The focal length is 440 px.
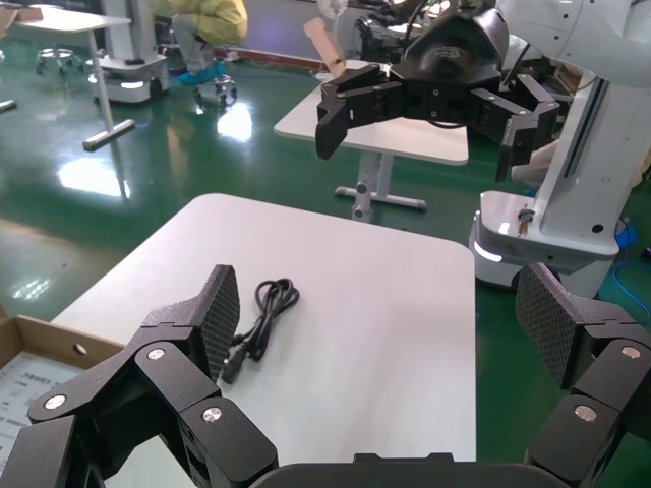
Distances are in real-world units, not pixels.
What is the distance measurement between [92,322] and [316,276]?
0.335 metres

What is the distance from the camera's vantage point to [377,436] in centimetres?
49.7

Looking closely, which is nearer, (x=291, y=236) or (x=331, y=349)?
(x=331, y=349)

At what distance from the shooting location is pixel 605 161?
1.438 meters

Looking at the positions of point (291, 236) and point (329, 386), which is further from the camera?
point (291, 236)

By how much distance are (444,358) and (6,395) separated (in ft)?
1.749

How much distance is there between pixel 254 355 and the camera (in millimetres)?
582

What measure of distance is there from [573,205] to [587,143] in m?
0.235

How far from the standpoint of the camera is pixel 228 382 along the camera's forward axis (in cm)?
54.9

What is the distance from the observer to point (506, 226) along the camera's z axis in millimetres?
1684

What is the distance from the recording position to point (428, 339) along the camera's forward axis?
626 mm

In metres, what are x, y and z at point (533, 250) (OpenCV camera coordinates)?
(0.793, 0.026, 1.647)

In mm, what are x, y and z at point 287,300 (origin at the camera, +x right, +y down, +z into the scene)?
(-57, 85, 670)

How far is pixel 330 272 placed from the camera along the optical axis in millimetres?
747

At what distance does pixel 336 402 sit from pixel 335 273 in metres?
0.257

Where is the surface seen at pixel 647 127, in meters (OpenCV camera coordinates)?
(1.016, -0.368, 1.344)

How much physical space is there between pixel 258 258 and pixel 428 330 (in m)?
0.314

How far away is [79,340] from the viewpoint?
532 mm

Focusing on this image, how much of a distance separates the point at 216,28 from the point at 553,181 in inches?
95.83

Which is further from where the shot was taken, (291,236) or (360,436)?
(291,236)

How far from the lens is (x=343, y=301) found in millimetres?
688
